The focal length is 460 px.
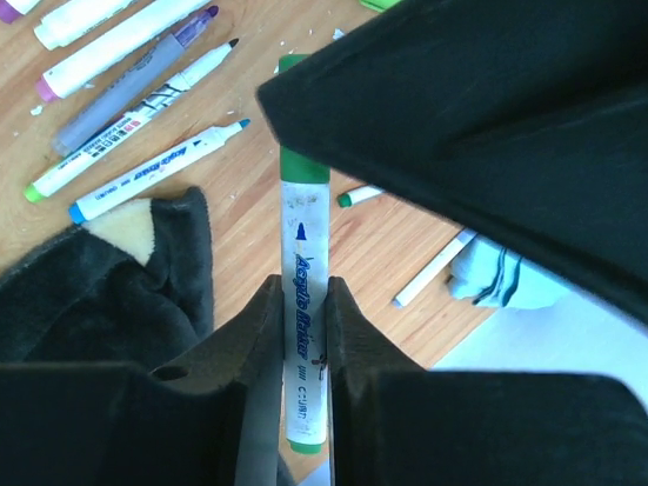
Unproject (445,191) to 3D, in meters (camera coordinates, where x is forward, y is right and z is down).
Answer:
(0.078, 0.021, -0.009)

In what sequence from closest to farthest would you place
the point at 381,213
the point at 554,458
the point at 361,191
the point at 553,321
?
the point at 554,458, the point at 361,191, the point at 381,213, the point at 553,321

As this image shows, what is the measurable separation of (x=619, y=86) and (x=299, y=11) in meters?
0.218

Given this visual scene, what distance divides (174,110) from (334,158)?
190 millimetres

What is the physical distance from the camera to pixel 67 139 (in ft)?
0.724

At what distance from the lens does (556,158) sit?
6.9 centimetres

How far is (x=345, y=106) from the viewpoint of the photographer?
80mm

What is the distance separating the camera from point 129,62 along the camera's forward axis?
22.0 centimetres

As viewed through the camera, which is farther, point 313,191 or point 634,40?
point 313,191

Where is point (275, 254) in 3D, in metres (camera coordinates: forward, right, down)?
(0.354, -0.037, 0.009)

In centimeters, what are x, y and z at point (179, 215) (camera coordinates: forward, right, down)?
(26.8, -8.5, -1.6)

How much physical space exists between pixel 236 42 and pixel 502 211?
0.203m

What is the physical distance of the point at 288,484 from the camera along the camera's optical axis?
19.36 inches

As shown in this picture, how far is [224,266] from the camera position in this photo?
0.336 meters

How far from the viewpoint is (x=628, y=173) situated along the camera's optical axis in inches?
2.56

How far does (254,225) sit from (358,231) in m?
0.097

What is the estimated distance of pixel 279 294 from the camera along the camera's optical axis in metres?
0.125

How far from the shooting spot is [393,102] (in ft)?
0.249

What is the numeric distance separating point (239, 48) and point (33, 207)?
0.139 m

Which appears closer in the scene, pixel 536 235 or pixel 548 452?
pixel 548 452

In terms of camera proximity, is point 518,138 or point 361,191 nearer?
point 518,138

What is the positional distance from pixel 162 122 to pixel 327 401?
7.09 inches

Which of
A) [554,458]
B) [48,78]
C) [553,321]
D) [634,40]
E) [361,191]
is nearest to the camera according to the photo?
[554,458]
